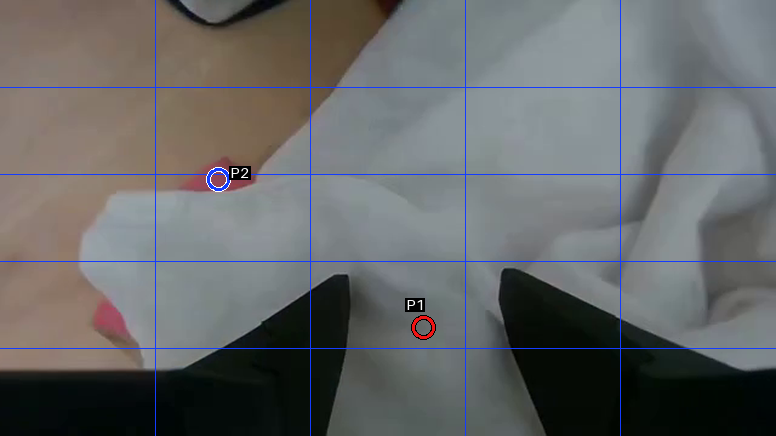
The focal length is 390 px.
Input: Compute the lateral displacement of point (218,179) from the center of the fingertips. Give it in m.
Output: left by 0.085 m
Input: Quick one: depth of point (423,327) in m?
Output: 0.123 m
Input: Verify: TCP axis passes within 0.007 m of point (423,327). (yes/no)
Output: no
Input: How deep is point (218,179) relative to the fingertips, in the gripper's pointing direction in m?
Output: 0.070 m
